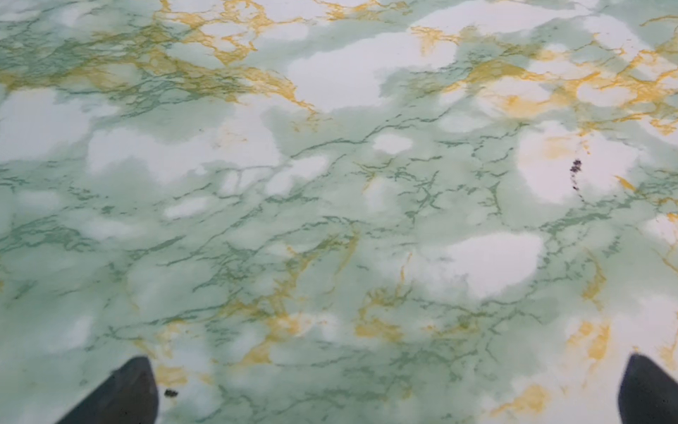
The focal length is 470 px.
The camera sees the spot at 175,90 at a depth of 239 mm.
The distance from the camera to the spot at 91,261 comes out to 199 mm.
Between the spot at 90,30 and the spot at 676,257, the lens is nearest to the spot at 676,257.
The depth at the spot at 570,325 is 179 mm.
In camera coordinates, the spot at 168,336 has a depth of 184 mm.
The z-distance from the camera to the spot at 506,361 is 174 mm.
